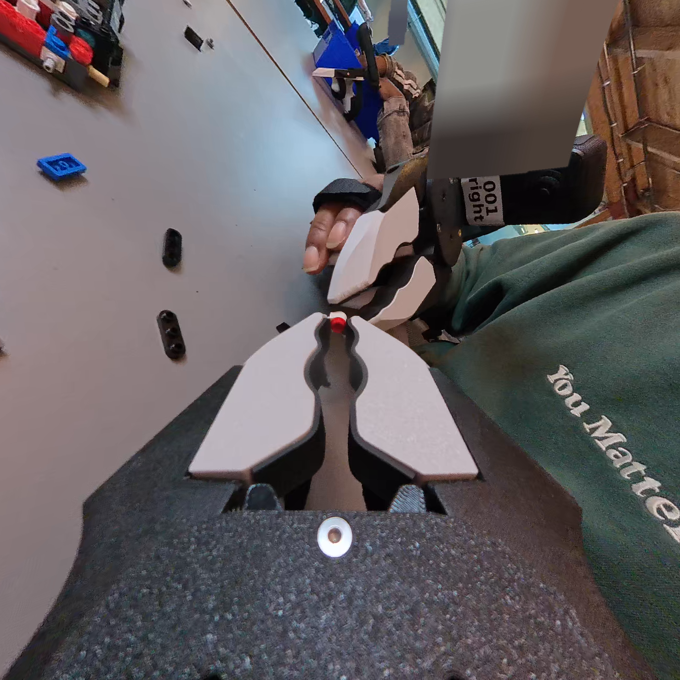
### please estimate depth for pixel (278, 413)
(A) 0.05 metres
(B) 0.08 metres
B

### please estimate depth for pixel (9, 462)
(A) 0.08 metres
(B) 0.04 metres
A

### please estimate depth for pixel (598, 322)
(A) 0.13 metres
(B) 0.24 metres
B

### please estimate depth for pixel (657, 201)
(A) 6.29 metres
(B) 4.18 metres
B

### please estimate depth for pixel (39, 570)
(A) 0.08 metres
(B) 0.04 metres
(C) 0.15 metres
A

### please estimate depth for pixel (329, 54)
(A) 0.80 metres
(B) 1.99 metres
(C) 1.26 metres
A

### Along the viewing direction, how far away is pixel (3, 131)?
(A) 0.08 metres
(B) 0.12 metres
(C) 0.05 metres
B

### distance from pixel (598, 322) to pixel (329, 54)?
(A) 0.35 metres
(B) 1.69 metres
(C) 0.59 metres
(D) 0.99 metres
D

